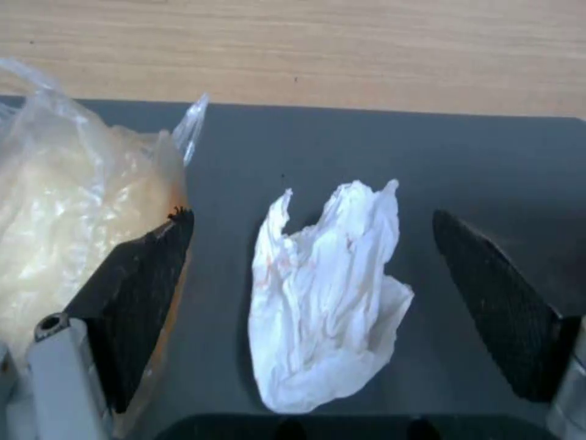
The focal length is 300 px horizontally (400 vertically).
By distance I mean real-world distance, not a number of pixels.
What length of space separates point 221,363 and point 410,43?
0.327m

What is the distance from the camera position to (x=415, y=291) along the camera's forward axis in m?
0.169

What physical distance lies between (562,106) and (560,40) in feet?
0.497

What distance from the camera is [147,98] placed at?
0.222 metres

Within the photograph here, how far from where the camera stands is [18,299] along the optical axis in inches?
3.76

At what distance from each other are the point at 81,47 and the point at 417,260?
0.280 m

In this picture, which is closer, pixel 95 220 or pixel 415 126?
pixel 95 220

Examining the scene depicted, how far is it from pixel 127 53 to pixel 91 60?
0.087 feet

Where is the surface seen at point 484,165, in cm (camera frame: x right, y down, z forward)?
(15.1, -3.1, 23.5)

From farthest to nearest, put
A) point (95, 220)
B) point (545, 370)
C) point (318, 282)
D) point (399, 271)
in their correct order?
point (399, 271)
point (318, 282)
point (95, 220)
point (545, 370)

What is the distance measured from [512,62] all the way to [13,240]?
0.461 meters

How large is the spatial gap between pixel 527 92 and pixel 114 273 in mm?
408

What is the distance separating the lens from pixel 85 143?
0.108 m

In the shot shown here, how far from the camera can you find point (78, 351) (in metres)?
0.065

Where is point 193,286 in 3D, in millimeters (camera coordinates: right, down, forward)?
(-51, 26, 150)

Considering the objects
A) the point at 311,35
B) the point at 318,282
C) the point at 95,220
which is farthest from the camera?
the point at 311,35

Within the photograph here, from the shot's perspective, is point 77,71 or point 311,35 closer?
point 77,71

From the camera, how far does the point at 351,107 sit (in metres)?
0.261

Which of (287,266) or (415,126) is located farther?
(415,126)

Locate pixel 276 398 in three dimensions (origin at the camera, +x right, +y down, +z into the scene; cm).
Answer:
(-0.7, 5.4, 11.8)

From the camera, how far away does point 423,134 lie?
0.797 ft

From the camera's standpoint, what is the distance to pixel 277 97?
9.64 inches

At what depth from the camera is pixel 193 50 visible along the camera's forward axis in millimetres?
259
